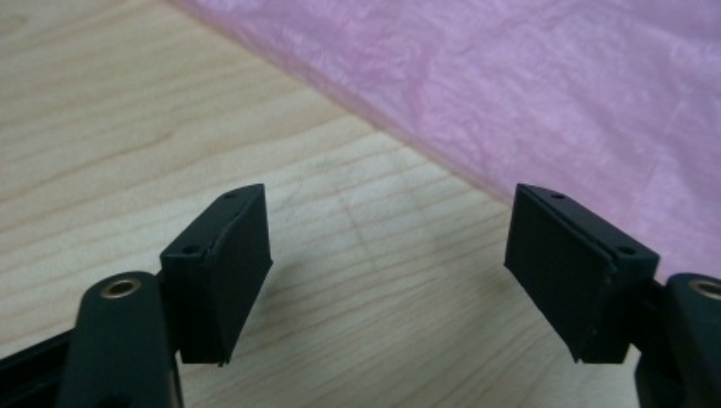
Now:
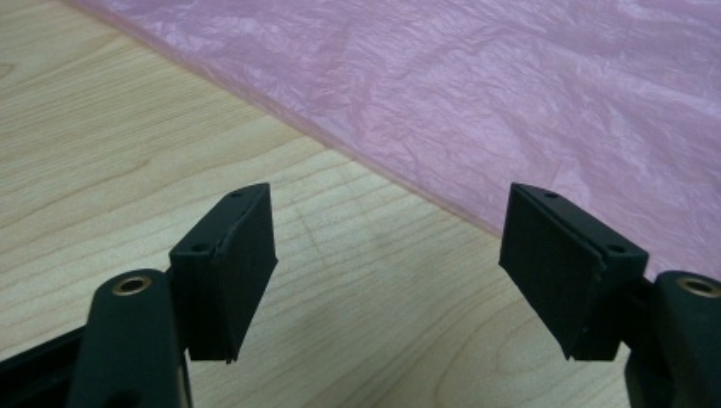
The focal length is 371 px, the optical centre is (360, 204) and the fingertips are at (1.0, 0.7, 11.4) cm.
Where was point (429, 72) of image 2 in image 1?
[495, 48]
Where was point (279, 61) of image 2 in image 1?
[323, 26]
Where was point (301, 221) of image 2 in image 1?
[347, 214]
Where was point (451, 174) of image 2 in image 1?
[524, 168]
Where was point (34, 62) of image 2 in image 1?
[48, 14]
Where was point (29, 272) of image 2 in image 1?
[34, 255]
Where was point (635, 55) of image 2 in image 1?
out of view
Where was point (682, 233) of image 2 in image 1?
out of view
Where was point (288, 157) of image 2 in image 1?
[332, 137]
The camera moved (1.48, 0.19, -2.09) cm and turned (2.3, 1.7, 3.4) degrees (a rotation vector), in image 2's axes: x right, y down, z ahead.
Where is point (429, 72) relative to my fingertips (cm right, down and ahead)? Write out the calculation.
Same point in image 1: (495, 48)
Lens distortion: small
Without the rotation = (495, 48) rotated by (-2.3, -1.7, -3.4) degrees = (472, 60)
Parallax in x = 472 − 429 = 43 px
Pixels from centre = 472 − 360 = 112 px
Depth = (focal length × move right − pixels from centre × move ahead) / parallax = (371 × 1.48 − 112 × (-2.09)) / 43 = (549.08 − (-234.08)) / 43 = 783.16 / 43 = 18.2 cm
Right of the camera = (x − centre x) × depth / focal length = (429 − 360) × 18.2 / 371 = 3.4 cm
Down from the camera = (y − centre y) × depth / focal length = (72 − 204) × 18.2 / 371 = -6.5 cm
From the fingertips = (right, down, depth) − fingertips = (3.4, -6.5, 18.2) − (1.0, 0.7, 11.4) = (2.4, -7.2, 6.8) cm
Would the fingertips close on that exact spot? no
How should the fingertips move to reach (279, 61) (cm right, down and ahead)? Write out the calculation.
Same point in image 1: (323, 26)
Lens distortion: small
Without the rotation = (323, 26) rotated by (-2.3, -1.7, -3.4) degrees = (303, 46)
Parallax in x = 303 − 279 = 24 px
Pixels from centre = 303 − 360 = -57 px
Depth = (focal length × move right − pixels from centre × move ahead) / parallax = (371 × 1.48 − (-57) × (-2.09)) / 24 = (549.08 − 119.13) / 24 = 429.95 / 24 = 17.9 cm
Right of the camera = (x − centre x) × depth / focal length = (279 − 360) × 17.9 / 371 = -3.9 cm
Down from the camera = (y − centre y) × depth / focal length = (61 − 204) × 17.9 / 371 = -6.9 cm
From the fingertips = (right, down, depth) − fingertips = (-3.9, -6.9, 17.9) − (1.0, 0.7, 11.4) = (-4.9, -7.6, 6.5) cm
Would the fingertips close on that exact spot? no
